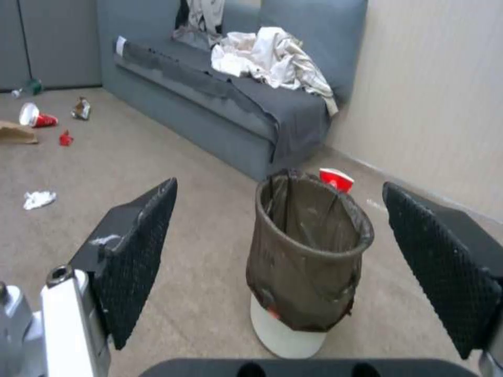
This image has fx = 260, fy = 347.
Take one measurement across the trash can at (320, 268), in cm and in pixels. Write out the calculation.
True size ≈ 23.7 cm
Opposite edges: (248, 259), (360, 273)
Size in pixels = √((360 - 248)² + (273 - 259)²) = 113 px
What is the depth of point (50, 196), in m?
0.83
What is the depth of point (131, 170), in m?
1.06
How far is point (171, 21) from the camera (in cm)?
185.8
